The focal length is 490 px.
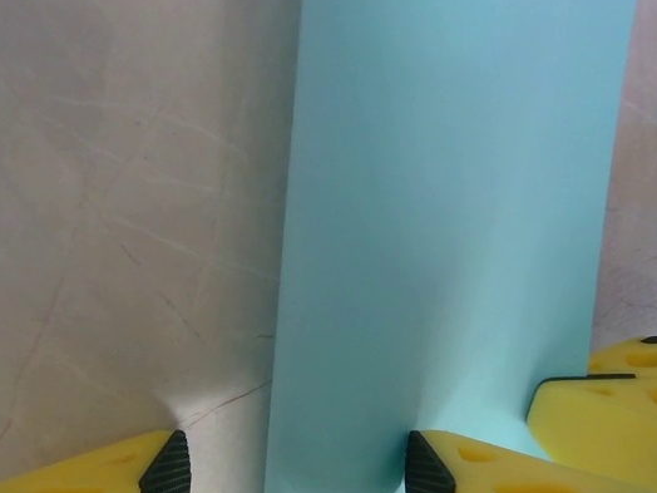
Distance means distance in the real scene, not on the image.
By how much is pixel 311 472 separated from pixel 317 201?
0.185 ft

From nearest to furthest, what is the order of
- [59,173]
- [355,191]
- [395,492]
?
1. [59,173]
2. [355,191]
3. [395,492]

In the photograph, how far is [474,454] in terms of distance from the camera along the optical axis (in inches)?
3.09

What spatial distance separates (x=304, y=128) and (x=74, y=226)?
4.0 cm

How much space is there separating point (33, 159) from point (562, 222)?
0.373 feet

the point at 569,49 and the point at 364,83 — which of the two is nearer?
the point at 364,83

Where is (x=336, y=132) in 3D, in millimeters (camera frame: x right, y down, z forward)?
(1, -20, 86)

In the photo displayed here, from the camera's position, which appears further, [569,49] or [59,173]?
[569,49]

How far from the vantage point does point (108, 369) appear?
0.256 ft

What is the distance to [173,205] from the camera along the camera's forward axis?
77mm

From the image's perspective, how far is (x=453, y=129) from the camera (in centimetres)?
9.8

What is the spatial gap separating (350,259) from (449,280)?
2.5cm

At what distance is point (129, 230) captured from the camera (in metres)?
0.074

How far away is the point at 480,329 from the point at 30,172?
0.309 ft

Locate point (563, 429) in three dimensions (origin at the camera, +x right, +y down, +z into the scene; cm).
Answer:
(5.7, 4.4, 12.1)

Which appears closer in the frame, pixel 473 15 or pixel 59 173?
pixel 59 173

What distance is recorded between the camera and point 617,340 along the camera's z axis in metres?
0.176

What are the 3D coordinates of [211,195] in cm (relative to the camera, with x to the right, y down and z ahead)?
(-1.9, -0.8, 8.0)

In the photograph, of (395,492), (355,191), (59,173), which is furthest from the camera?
(395,492)

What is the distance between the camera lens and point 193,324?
8.5 cm

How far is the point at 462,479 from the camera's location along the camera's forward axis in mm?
69

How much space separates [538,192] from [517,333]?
33 millimetres

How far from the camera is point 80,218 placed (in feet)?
0.229
